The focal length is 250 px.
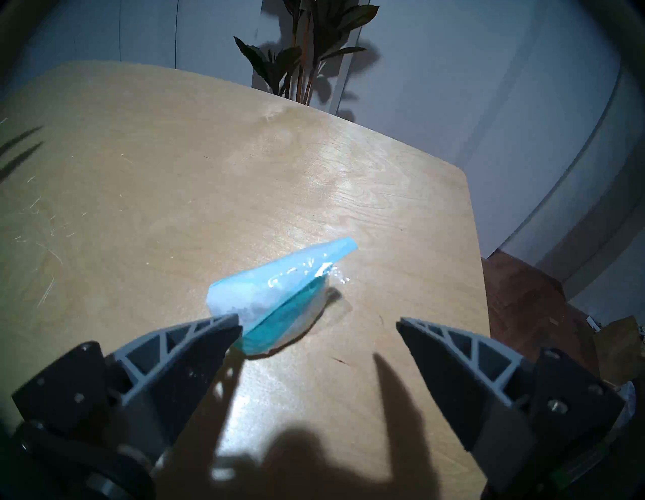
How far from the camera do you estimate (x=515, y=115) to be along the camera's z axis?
984mm

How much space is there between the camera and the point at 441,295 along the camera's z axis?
0.20 m

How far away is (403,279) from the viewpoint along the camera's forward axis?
20.6cm

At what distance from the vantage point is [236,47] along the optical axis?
4.455 ft

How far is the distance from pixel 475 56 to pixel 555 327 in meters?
1.64

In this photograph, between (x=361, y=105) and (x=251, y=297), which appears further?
(x=361, y=105)

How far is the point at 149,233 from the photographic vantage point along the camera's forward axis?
0.18 metres

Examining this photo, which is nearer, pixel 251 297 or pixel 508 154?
pixel 251 297

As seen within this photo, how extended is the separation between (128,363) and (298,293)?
8.0cm

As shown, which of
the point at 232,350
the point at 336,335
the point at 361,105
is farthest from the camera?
the point at 361,105

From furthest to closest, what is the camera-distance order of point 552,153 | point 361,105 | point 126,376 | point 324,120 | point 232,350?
point 361,105
point 552,153
point 324,120
point 232,350
point 126,376

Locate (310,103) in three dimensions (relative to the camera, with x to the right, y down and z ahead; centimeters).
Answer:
(-5.0, -82.0, 131.0)

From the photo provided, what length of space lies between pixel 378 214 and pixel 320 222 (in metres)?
0.07

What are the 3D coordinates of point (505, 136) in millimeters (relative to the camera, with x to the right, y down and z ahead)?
(919, -563, 1067)

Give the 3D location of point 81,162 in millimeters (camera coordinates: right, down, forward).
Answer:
(-254, -95, 213)

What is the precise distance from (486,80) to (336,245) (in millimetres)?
1543

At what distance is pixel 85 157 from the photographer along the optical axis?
0.22 m

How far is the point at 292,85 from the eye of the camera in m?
1.23

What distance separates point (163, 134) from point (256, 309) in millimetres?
281

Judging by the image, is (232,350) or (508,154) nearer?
(232,350)

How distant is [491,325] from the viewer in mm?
1168

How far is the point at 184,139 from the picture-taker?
0.902 feet

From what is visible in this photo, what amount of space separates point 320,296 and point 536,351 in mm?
1607
